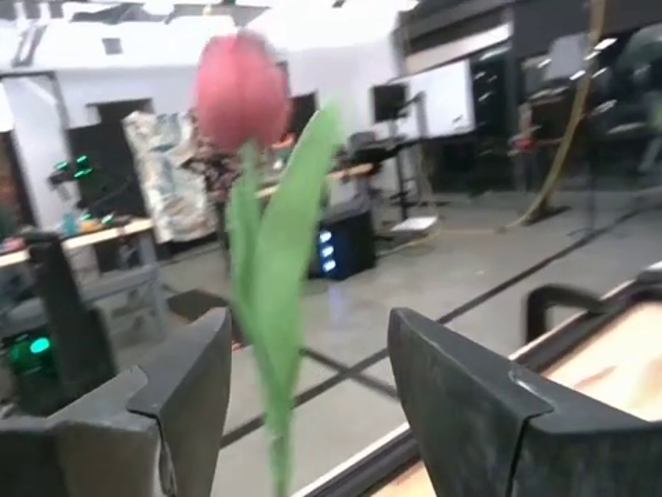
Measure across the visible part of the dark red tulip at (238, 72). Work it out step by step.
Real size ~ 3.7 cm
Edges: (234, 34), (247, 141)
Size in pixels = sqrt((247 - 234)**2 + (141 - 34)**2) = 108 px
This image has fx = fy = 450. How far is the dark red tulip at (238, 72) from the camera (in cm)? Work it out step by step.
Depth = focal length * real size / size in pixels = 450 * 3.7 / 108 = 15.4 cm
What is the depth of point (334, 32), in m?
5.085
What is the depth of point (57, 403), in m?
2.334
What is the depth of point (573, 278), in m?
2.902
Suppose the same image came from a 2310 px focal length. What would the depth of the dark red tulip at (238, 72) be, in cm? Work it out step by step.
Depth = focal length * real size / size in pixels = 2310 * 3.7 / 108 = 79.1 cm
